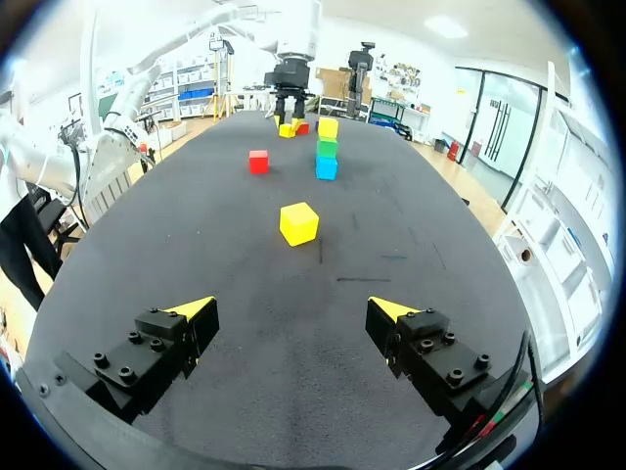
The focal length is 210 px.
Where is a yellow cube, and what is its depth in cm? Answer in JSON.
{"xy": [298, 219], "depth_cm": 20.4}
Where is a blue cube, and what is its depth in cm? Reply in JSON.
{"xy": [327, 165], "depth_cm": 32.1}
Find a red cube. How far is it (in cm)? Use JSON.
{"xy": [259, 157], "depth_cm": 31.8}
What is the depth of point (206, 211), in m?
0.247
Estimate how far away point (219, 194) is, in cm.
27.9
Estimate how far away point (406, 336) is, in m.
0.063
